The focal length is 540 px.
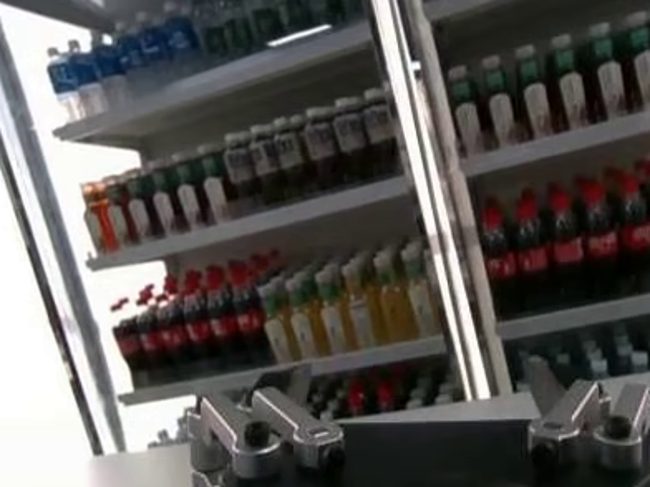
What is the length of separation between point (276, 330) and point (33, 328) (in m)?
1.486

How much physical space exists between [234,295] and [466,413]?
0.837 metres

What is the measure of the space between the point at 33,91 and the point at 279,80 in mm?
1090

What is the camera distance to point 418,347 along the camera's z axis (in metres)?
1.181

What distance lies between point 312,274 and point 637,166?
835 mm

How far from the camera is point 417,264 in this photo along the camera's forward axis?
1193mm

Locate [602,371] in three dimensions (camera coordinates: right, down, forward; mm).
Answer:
(572, 266, 1045)

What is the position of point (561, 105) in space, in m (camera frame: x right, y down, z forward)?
(0.500, -0.294, 1.092)

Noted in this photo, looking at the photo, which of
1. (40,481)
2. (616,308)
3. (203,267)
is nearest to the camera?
(40,481)

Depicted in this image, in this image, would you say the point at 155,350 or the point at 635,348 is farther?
the point at 155,350

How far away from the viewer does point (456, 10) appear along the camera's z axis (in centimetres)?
109.7

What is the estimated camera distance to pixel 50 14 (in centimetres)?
157.5

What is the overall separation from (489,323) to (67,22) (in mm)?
1399

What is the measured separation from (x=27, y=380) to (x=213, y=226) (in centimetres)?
152.1

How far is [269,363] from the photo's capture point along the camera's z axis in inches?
52.95

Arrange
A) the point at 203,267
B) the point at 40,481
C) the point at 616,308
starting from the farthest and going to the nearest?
the point at 203,267, the point at 616,308, the point at 40,481

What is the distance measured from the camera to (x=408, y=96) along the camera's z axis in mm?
1024

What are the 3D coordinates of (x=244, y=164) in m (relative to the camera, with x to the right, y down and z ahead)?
(-0.186, -0.188, 1.346)

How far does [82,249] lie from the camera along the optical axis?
7.557 feet

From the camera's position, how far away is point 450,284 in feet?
3.406

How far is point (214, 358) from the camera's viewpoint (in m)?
1.406

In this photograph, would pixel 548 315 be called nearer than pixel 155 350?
Yes

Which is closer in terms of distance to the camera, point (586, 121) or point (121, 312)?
point (586, 121)
